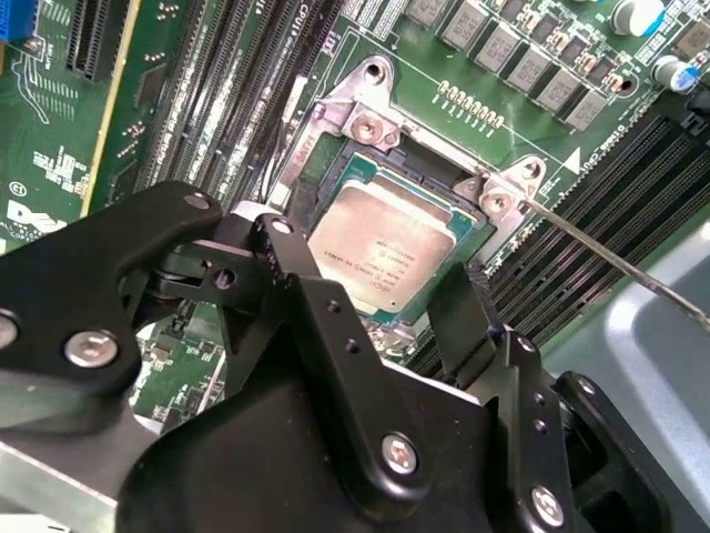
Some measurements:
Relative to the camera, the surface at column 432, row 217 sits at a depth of 0.139 metres.
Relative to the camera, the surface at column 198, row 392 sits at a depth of 0.200 metres.
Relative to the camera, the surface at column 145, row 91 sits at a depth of 0.107 metres.
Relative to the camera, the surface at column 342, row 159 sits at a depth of 0.131 metres.
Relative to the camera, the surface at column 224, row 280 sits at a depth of 0.104 metres.
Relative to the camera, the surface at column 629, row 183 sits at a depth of 0.135 metres.
